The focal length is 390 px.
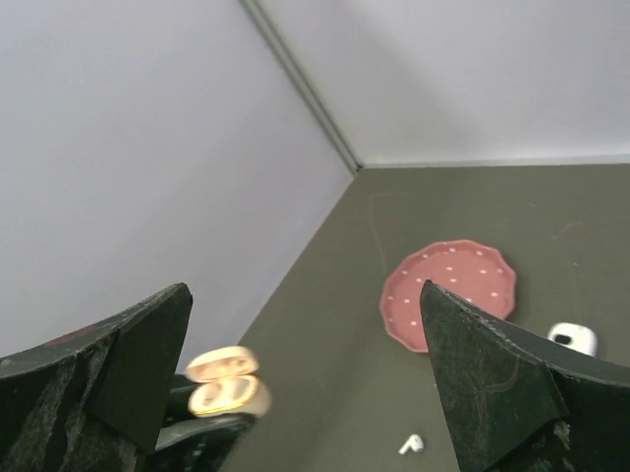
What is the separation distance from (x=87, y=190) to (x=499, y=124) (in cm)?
70.8

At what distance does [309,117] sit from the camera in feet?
2.97

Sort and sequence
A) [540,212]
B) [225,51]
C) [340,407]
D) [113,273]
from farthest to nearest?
1. [225,51]
2. [113,273]
3. [540,212]
4. [340,407]

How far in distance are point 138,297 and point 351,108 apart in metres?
0.59

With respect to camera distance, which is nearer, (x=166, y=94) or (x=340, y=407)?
(x=340, y=407)

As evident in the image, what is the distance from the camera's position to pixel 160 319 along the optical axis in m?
0.12

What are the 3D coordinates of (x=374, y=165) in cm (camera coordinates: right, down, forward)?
(14.6, -17.2, 94.6)

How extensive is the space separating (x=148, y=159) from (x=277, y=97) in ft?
1.04

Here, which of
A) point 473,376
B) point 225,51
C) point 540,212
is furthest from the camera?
point 225,51

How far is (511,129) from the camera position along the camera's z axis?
2.223 ft

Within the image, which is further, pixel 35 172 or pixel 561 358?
pixel 35 172

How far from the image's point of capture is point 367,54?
2.379 feet

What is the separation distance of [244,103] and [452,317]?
29.92 inches

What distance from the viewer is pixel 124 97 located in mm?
643

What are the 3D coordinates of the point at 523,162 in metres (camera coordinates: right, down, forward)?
(0.373, -0.131, 0.687)

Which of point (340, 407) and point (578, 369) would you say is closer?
point (578, 369)

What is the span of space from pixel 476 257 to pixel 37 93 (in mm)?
699

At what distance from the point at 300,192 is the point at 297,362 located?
0.41 m

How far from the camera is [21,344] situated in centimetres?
57.9

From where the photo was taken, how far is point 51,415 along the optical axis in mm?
69

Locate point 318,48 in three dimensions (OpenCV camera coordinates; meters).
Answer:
(0.007, -0.378, 0.780)

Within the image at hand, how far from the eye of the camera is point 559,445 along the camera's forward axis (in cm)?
6.8

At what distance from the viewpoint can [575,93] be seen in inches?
22.44
